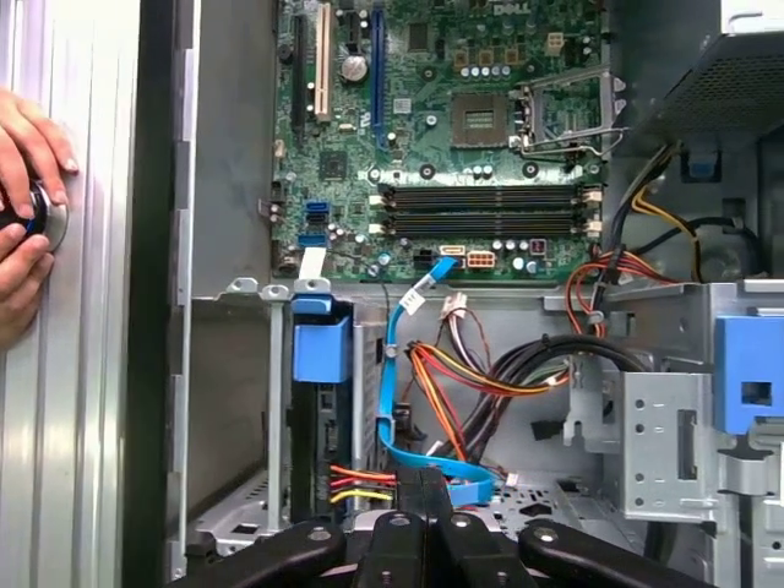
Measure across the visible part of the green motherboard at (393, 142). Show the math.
True size ≈ 24.2 cm
Edges: (276, 142), (602, 142)
Size in the image = 602 - 276 = 326 px
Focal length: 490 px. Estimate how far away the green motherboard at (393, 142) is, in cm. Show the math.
Distance = focal length · true size / size in the image = 490 · 24.2 / 326 = 36.4 cm
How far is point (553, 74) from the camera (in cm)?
35.5
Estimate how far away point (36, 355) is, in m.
0.422
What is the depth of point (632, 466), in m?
0.202
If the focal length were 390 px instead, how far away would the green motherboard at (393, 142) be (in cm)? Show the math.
Distance = focal length · true size / size in the image = 390 · 24.2 / 326 = 29.0 cm
